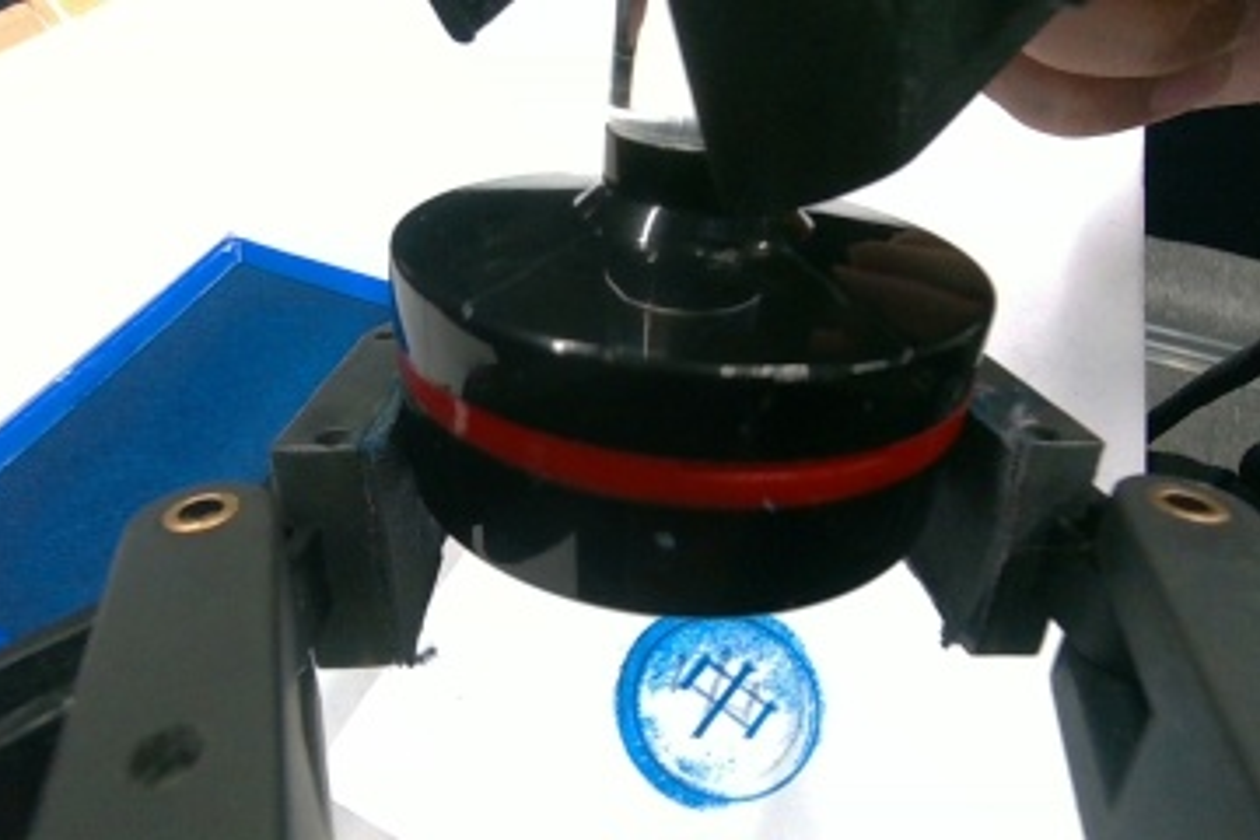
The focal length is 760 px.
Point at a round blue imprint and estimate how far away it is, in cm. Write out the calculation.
Position in the image: (715, 687)
Endpoints: (617, 716), (820, 708)
Apparent size = √((820 - 617)² + (716 - 708)²) = 203 px
Actual size ≈ 4.3 cm
Depth = focal length · actual size / apparent size = 760 · 4.3 / 203 = 16.1 cm
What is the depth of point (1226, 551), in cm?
6.1
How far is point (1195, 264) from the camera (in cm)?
102.5
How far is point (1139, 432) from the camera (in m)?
0.206
